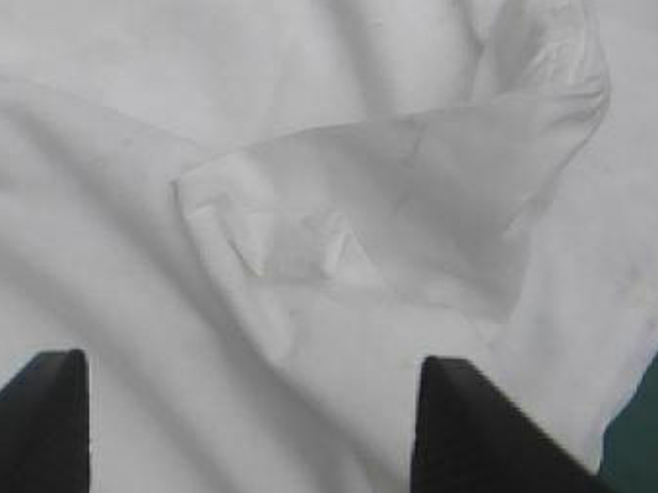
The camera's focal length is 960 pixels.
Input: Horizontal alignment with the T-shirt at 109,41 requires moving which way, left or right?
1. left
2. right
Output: 1
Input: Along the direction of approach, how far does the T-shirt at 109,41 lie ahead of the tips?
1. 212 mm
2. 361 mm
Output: 1
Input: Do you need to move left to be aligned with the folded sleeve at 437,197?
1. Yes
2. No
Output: 2
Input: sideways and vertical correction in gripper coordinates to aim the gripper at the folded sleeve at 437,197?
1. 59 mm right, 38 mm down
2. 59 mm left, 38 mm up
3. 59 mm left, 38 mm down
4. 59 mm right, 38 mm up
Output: 1
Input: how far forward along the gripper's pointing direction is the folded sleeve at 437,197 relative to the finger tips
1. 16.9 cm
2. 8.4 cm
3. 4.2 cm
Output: 1
